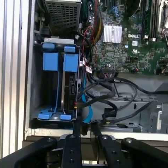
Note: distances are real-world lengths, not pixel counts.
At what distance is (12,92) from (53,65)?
19.7 cm

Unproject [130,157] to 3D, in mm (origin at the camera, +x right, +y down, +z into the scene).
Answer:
(33, 52, 99)

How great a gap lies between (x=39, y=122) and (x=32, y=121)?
0.011 meters

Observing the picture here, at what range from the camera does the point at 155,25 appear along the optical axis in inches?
13.76

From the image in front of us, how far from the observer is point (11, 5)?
13.29 inches

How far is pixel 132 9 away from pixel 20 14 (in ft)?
0.878

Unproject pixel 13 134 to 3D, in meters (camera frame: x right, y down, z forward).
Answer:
(-0.180, 0.131, 0.340)

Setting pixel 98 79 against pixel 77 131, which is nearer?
pixel 77 131

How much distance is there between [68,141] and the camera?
0.100 m

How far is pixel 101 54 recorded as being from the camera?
13.69 inches

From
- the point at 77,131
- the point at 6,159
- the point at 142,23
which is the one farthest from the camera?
the point at 142,23

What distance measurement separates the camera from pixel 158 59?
0.366 meters

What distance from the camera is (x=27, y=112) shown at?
19.0 cm

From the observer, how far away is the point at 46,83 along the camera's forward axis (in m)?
0.306

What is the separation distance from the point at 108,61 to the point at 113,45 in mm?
40

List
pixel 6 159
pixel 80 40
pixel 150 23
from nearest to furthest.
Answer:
pixel 6 159 → pixel 80 40 → pixel 150 23

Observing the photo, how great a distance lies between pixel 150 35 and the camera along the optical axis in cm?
34.5

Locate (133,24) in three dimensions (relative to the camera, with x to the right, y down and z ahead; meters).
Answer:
(0.122, -0.150, 0.354)

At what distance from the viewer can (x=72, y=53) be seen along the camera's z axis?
0.682 feet

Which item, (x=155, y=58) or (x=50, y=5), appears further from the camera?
(x=155, y=58)

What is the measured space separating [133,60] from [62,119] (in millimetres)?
247

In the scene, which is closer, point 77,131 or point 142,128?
point 77,131

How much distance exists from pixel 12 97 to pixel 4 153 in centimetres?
14.6
